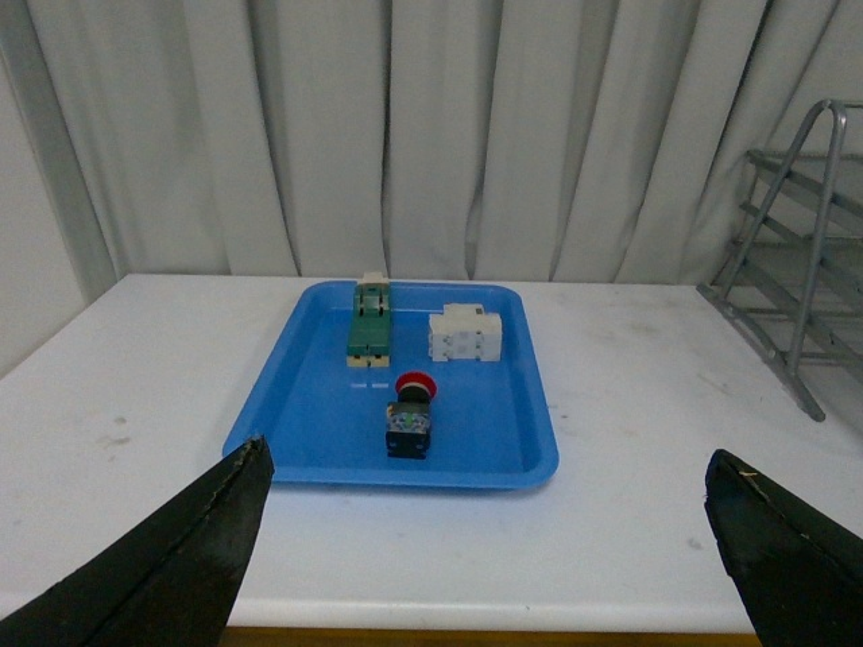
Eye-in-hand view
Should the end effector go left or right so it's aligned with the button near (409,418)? Should be left.
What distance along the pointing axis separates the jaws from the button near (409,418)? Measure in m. 0.285 m more.
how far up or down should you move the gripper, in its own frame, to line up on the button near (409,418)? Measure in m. You'd move 0.226 m down.
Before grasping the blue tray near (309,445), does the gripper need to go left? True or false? True.
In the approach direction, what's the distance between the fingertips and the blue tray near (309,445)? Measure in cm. 28.4 cm in the pointing direction.
